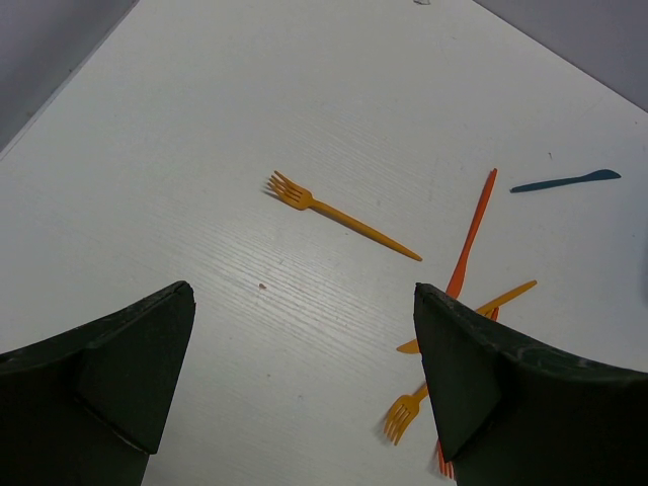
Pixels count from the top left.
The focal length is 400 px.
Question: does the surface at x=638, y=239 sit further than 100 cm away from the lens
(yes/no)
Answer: No

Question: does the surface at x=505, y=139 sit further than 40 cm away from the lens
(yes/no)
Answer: Yes

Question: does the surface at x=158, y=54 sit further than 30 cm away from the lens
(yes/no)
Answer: Yes

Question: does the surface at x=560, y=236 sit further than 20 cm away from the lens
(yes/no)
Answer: Yes

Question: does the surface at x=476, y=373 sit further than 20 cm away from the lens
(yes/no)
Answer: No

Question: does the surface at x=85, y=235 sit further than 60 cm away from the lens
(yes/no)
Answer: No

